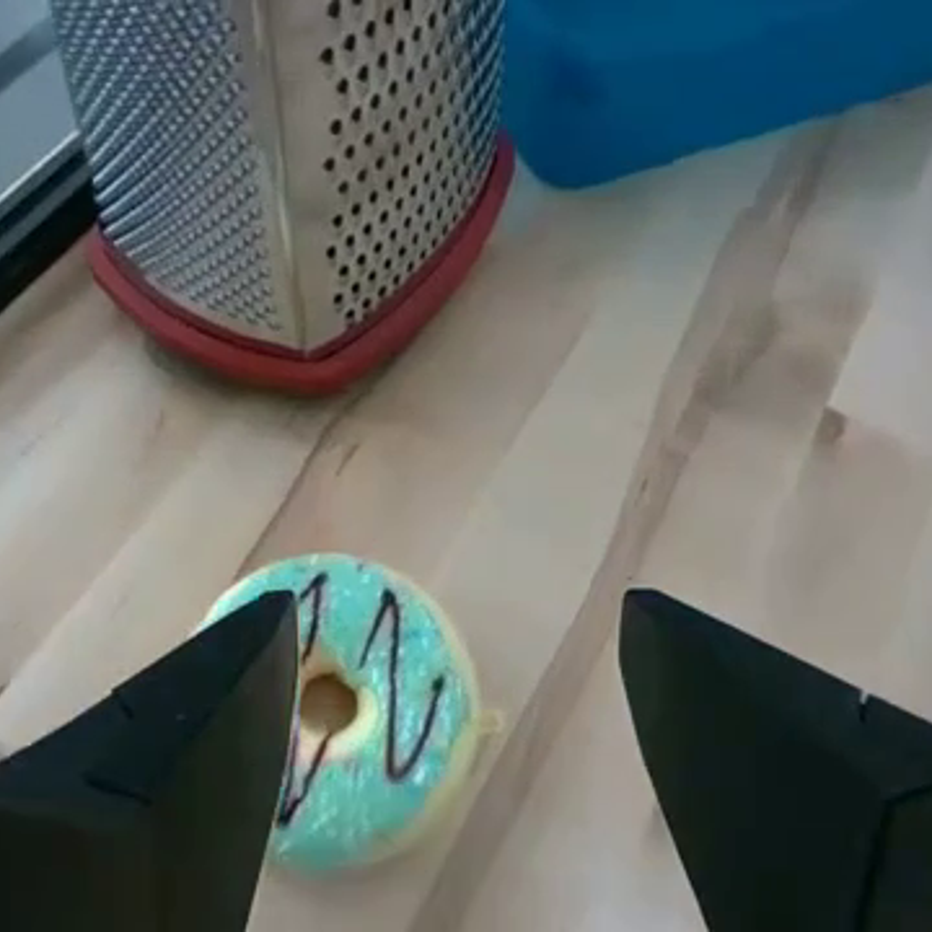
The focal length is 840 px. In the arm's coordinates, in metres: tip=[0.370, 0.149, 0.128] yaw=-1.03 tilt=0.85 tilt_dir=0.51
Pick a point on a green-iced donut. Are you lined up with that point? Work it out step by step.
Green-iced donut: pixel (350, 705)
Going straight down, the gripper lands at: (421, 766)
Offset right in the picture ≈ -0.018 m
Offset up in the picture ≈ 0.017 m
Picture right, in the arm's axes = (cos(yaw), sin(yaw)) = (cos(-1.03), sin(-1.03)) = (0.515, -0.857)
Picture up, in the arm's axes = (-sin(yaw), cos(yaw)) = (0.857, 0.515)
Move = offset right · picture right + offset up · picture up = -0.018 · (0.515, -0.857) + 0.017 · (0.857, 0.515) = (0.005, 0.024) m
Target = tip + move = (0.370, 0.149) + (0.005, 0.024) = (0.375, 0.173) m
Distance to move = √(0.005² + 0.024²) = 0.025 m
Lined up (within 0.02 m)? 0.025 ≥ 0.02, so no
